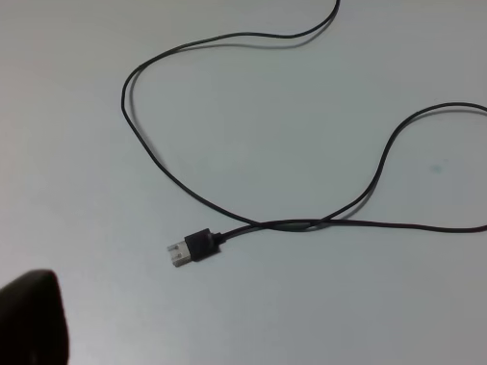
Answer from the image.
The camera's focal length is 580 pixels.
Measured along the approach axis, the fingertips are short of the plug at pixel (191, 247) by 20.5cm.
In the left-right direction, the plug at pixel (191, 247) is displaced from the claw by 5.9cm to the left.
